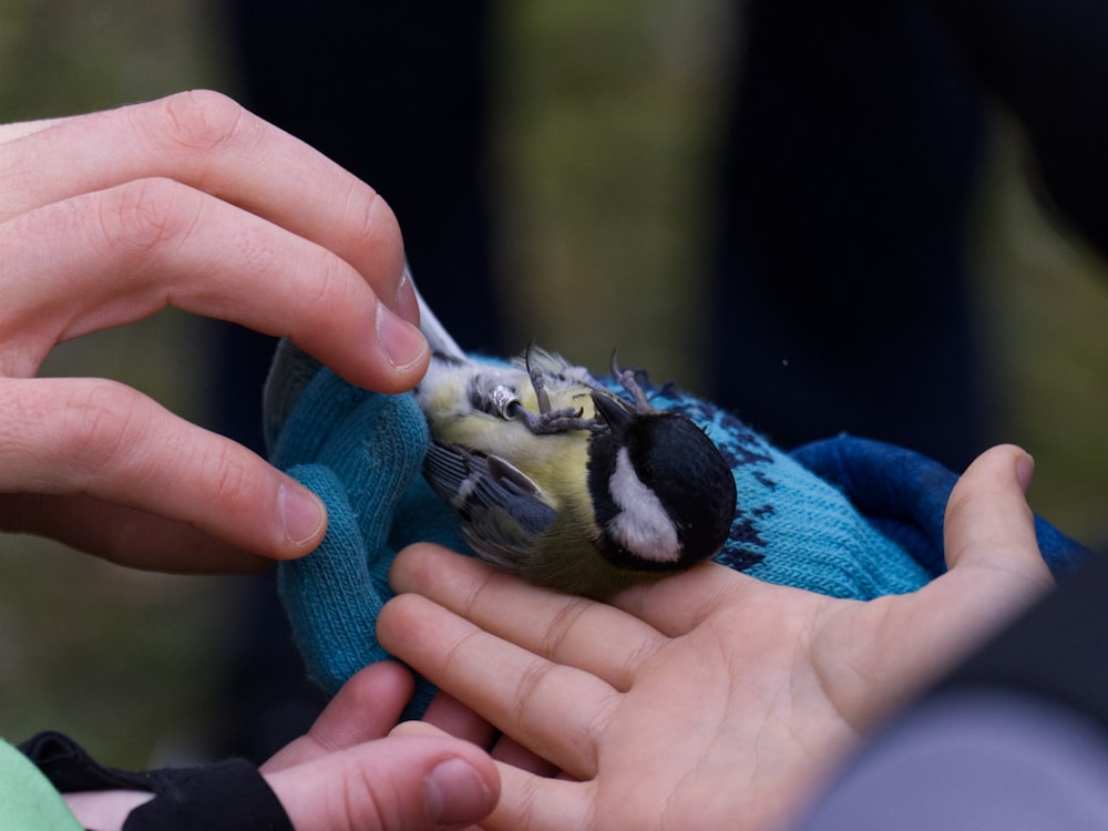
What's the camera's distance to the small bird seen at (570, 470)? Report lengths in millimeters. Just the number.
385
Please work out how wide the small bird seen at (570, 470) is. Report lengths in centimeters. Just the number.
5.0
